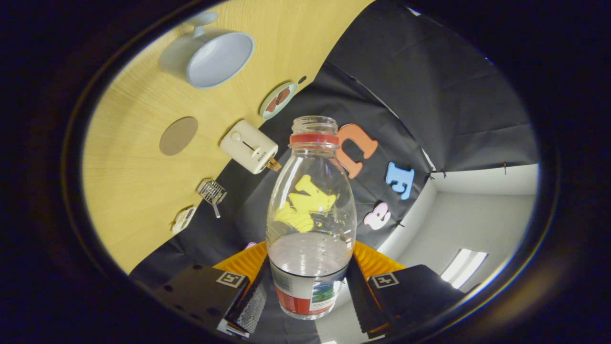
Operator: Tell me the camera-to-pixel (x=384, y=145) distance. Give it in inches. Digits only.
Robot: 39.4
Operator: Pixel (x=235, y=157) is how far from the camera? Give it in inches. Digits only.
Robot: 16.7
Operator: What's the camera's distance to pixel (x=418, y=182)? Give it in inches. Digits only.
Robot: 47.4
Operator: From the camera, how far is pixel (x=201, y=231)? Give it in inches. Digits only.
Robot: 30.3
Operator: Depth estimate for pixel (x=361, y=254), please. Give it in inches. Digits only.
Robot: 3.8
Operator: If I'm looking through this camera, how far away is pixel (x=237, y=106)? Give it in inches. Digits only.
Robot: 12.6
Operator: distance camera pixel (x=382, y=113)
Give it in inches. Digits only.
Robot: 37.1
